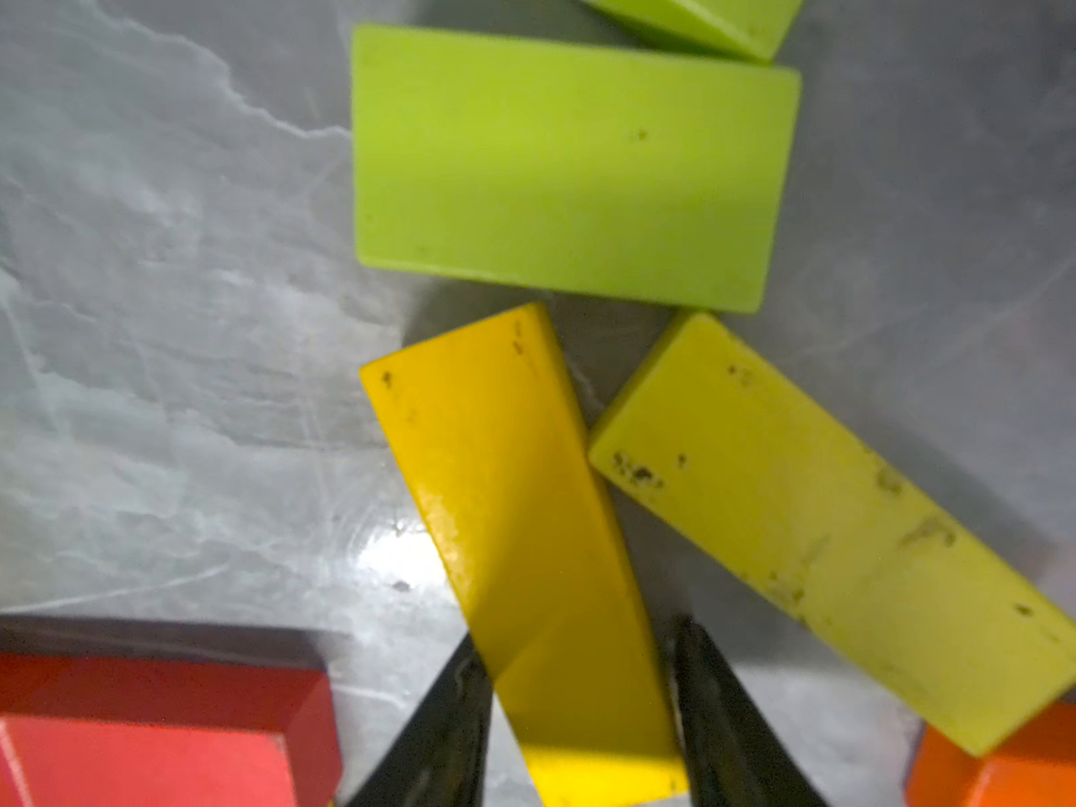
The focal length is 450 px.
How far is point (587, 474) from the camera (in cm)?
7.3
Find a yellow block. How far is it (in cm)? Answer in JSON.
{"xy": [716, 444], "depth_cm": 7.1}
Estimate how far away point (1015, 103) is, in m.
0.07
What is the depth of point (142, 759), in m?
0.09
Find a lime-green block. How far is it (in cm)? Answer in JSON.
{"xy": [582, 169], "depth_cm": 6.2}
